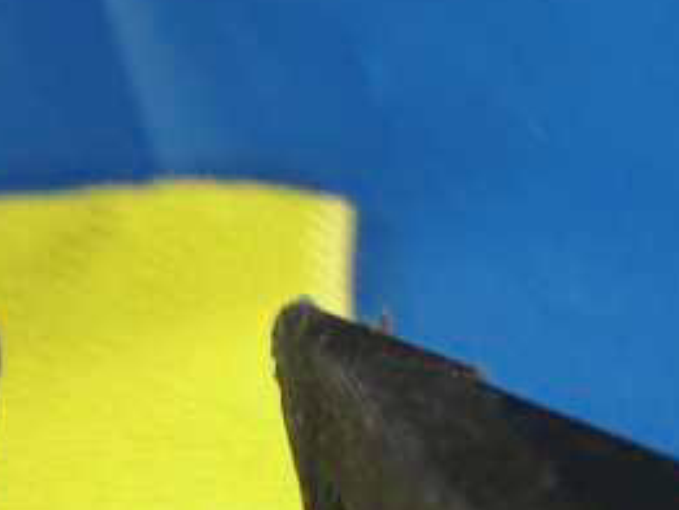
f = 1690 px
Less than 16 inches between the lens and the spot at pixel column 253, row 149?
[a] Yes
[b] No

a

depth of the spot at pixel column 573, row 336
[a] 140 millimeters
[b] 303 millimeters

b

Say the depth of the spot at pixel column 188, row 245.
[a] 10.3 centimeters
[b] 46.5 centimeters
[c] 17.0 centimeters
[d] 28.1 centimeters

d

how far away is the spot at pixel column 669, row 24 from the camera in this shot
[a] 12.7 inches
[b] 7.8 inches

a

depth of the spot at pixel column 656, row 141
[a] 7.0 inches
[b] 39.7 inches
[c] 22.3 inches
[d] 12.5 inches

d

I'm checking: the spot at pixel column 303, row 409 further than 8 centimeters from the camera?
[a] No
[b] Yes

b

